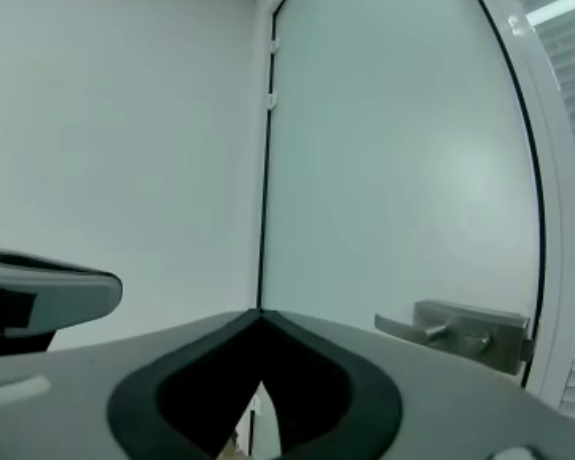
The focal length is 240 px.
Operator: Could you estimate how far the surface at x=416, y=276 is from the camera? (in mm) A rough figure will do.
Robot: 389
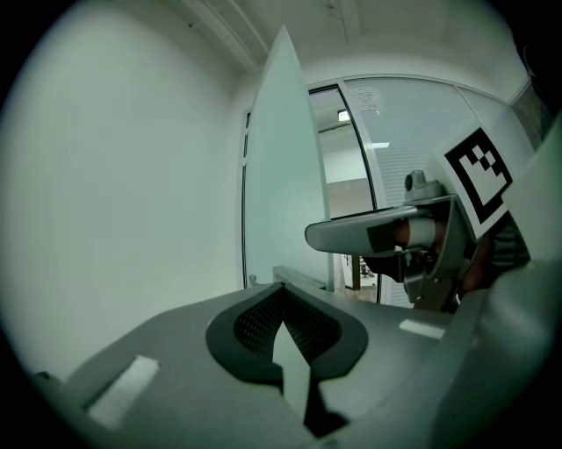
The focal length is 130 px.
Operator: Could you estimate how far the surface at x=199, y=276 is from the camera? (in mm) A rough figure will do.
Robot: 737
